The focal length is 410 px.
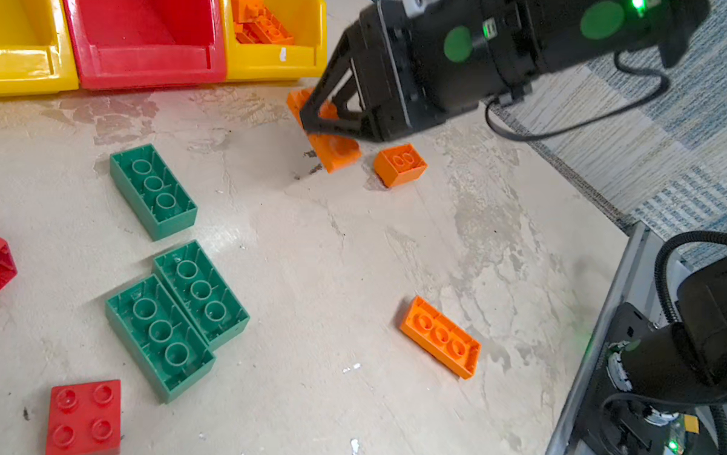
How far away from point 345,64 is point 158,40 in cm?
25.4

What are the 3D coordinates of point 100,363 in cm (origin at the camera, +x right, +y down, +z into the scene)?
(-15.2, 7.3, 21.4)

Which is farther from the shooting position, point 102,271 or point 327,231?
point 327,231

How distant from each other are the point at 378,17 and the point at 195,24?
0.752ft

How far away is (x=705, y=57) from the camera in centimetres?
54.9

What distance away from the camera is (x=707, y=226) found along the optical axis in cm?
61.6

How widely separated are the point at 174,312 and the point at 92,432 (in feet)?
0.238

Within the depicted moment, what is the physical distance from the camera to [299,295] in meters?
0.303

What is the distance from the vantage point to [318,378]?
274 millimetres

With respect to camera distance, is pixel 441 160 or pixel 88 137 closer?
pixel 88 137

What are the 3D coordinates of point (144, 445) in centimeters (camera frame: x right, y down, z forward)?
(-12.0, 11.1, 20.4)

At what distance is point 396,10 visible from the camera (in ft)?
0.753

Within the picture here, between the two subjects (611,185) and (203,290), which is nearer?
(203,290)

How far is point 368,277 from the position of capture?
34.6 centimetres

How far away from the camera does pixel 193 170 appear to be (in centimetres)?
32.3

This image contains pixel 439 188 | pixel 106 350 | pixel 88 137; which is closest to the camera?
pixel 106 350

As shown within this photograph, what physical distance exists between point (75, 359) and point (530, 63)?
0.926 feet

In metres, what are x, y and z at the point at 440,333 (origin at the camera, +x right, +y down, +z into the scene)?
(0.059, 0.081, 0.337)

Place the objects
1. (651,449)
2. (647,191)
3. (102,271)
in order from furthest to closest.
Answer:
1. (647,191)
2. (651,449)
3. (102,271)

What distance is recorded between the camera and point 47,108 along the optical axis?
0.957 ft

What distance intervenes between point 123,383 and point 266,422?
8.6 centimetres

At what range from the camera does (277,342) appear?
0.897 feet

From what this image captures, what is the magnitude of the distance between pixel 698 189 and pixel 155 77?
26.65 inches
